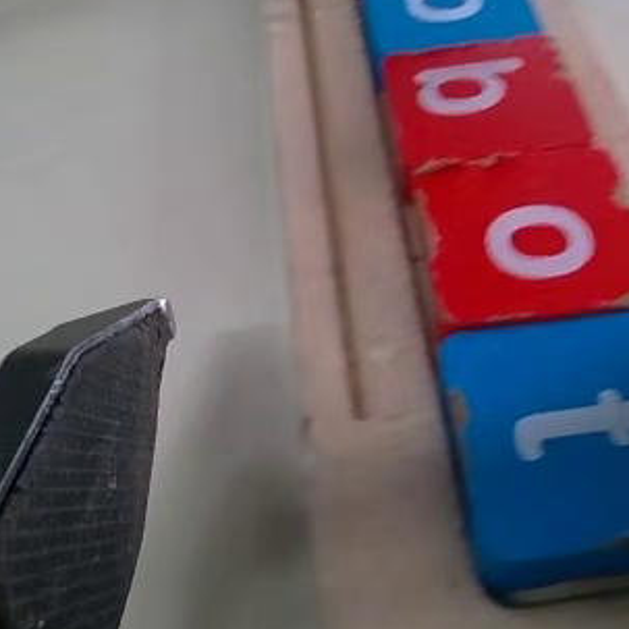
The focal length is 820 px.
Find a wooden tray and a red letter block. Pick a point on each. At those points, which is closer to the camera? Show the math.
Wooden tray: at (412, 621), depth ≈ 8.9 cm
Red letter block: at (476, 102), depth ≈ 12.9 cm
Comparison: 8.9 < 12.9
Closer to the camera: wooden tray
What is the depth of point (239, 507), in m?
0.103
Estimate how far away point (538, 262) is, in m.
0.107
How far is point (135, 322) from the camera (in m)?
0.089
